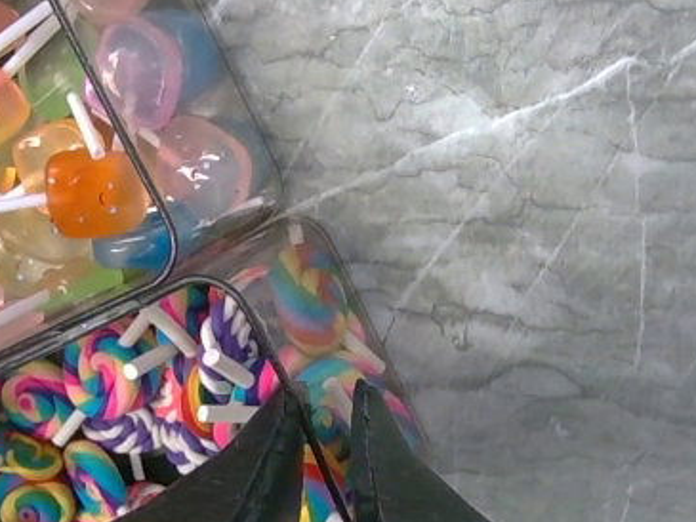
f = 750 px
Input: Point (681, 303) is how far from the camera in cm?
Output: ~16.8cm.
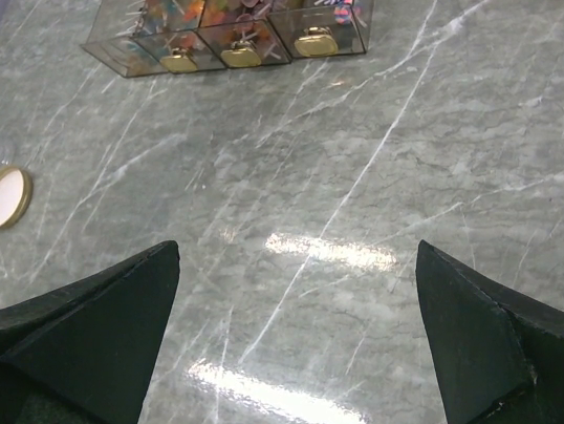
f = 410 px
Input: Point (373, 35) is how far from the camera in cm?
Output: ~39.0cm.
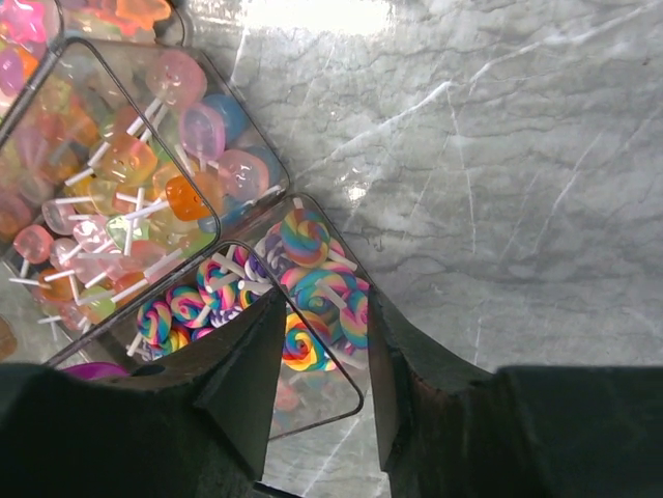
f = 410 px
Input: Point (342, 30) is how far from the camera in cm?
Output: ~15.5cm.
